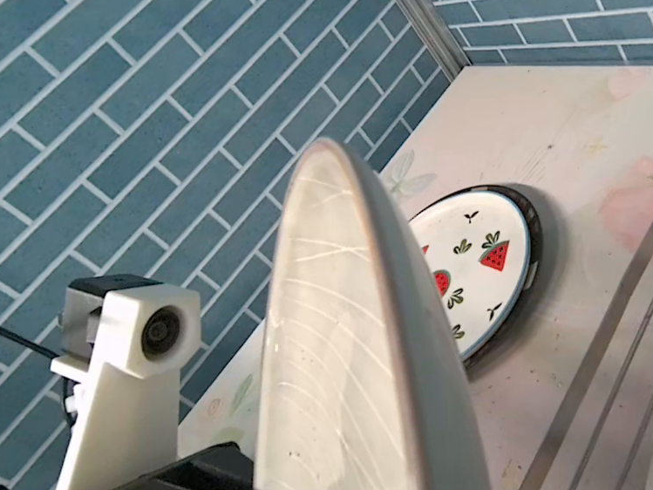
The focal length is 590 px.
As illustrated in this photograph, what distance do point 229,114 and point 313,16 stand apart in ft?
0.561

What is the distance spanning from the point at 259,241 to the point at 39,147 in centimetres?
26.4

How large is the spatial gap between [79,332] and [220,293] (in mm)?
582

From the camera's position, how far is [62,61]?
2.337ft

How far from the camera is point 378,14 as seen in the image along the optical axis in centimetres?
85.5

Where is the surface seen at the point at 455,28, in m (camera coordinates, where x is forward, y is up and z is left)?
(0.859, 0.308, -0.197)

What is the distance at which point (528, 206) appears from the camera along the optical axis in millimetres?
540

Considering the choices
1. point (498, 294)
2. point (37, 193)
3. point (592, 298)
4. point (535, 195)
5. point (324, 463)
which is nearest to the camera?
point (324, 463)

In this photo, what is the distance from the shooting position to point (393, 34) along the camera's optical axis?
2.861 feet

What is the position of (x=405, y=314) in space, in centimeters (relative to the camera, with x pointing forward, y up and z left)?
(8.2, -0.9, -1.1)

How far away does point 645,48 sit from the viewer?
0.603 m

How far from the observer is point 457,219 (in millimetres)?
609

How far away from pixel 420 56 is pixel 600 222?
48.5 centimetres

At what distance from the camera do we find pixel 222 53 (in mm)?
779

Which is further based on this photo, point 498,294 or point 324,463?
point 498,294

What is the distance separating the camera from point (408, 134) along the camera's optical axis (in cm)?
91.7

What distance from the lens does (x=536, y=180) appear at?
60.1cm

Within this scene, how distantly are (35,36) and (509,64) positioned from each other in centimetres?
58.2

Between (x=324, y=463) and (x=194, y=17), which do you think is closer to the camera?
(x=324, y=463)

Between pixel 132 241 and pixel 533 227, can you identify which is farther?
pixel 132 241

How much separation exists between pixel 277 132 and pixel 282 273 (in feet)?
2.079

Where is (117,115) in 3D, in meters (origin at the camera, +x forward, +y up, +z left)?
(0.745, 0.140, 0.227)

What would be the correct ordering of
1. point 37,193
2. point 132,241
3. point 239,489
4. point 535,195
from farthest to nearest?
1. point 132,241
2. point 37,193
3. point 535,195
4. point 239,489
